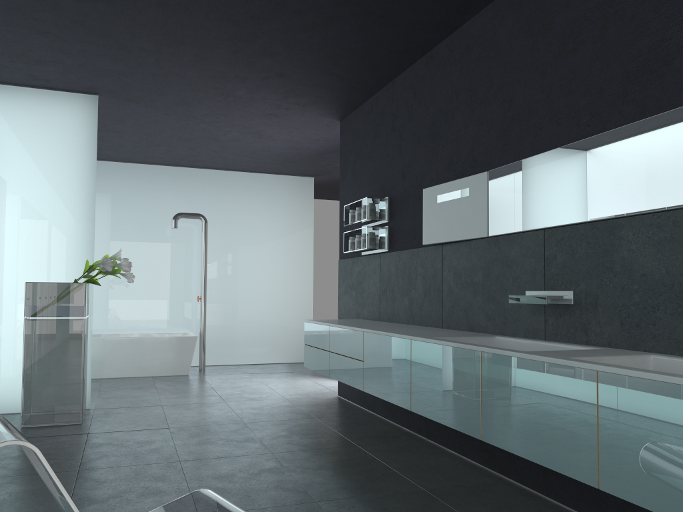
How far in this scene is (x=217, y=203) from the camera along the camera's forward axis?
11418mm

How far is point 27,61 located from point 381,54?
3681mm

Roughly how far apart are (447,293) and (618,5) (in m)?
2.65

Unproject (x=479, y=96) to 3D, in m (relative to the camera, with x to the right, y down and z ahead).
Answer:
(1.16, -1.45, 4.98)

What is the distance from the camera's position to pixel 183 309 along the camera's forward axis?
36.5 feet

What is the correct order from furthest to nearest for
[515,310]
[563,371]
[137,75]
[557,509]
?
[137,75] → [515,310] → [557,509] → [563,371]

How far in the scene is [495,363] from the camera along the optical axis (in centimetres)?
342

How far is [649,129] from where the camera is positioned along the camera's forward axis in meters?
3.30

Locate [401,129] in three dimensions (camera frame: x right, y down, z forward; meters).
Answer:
(0.64, -1.51, 6.39)

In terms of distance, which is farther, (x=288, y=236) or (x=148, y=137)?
(x=288, y=236)

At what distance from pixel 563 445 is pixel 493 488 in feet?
5.17

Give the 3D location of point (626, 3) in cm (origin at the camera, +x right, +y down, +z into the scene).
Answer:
(170, -158, 352)

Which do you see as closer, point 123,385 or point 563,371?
point 563,371

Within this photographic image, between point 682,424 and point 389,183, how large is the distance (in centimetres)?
470

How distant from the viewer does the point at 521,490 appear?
4235 millimetres

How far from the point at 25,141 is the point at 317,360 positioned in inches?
167

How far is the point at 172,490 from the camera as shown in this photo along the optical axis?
4.18 metres

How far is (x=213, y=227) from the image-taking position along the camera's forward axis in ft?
37.3

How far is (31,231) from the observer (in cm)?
685

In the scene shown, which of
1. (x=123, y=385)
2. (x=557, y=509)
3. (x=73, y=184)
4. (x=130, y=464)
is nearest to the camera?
(x=557, y=509)

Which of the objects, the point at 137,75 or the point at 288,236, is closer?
the point at 137,75

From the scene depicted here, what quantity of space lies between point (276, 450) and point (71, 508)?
317cm

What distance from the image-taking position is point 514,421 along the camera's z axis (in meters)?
3.24
